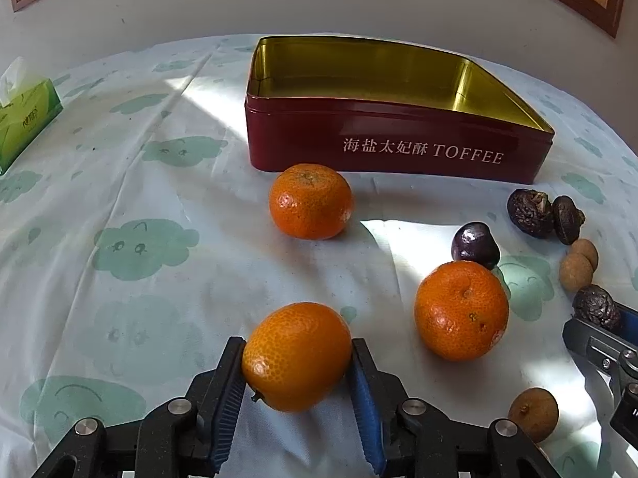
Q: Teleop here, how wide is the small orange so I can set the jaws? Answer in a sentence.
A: From the image, the width of the small orange is estimated at 38 mm.
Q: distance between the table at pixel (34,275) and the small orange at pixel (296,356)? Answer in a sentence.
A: The table and the small orange are 172 mm apart.
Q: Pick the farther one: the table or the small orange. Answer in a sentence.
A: Seen from the camera, of the table and the small orange the further one is the table.
